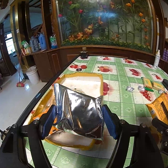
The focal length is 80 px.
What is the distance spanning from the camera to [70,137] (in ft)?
0.568

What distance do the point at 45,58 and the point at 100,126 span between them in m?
1.533

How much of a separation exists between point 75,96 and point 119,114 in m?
0.189

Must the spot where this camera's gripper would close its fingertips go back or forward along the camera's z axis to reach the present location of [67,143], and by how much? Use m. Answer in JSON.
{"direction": "forward", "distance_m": 0.030}

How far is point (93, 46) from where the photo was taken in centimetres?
117.9

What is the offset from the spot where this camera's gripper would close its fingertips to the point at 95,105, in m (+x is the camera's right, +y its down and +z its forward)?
(0.024, -0.007, -0.025)

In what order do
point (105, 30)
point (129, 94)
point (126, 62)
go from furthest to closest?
1. point (105, 30)
2. point (126, 62)
3. point (129, 94)

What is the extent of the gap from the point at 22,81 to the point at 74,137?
7.831 feet

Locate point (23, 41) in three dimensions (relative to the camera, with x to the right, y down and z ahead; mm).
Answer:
(-1358, -978, 1240)

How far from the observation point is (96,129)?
97 mm

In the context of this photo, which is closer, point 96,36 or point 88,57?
point 88,57

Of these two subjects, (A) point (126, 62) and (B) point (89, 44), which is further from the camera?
(B) point (89, 44)

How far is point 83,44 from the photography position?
4.069 feet

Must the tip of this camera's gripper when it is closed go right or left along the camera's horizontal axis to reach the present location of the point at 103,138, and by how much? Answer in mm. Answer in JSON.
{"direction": "right", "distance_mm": 63}

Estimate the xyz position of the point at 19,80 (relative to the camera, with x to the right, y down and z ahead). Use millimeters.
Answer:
(-1769, -90, 1677)

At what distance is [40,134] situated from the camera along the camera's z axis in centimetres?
5.7

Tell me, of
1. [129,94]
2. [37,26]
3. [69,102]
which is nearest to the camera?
[69,102]

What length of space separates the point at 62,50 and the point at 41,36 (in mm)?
540

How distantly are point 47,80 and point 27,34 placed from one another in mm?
1380

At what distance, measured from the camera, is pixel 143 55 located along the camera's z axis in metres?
1.037

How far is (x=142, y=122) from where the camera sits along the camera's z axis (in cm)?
18.2

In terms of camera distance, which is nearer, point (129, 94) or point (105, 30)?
point (129, 94)

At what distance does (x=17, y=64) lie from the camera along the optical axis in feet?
8.750

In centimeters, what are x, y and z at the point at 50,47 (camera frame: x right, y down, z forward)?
(-64.8, -71.2, 135.3)

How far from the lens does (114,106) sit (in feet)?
0.823

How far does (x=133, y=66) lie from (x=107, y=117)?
1.834ft

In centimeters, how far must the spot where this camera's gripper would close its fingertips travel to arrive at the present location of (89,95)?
17.3
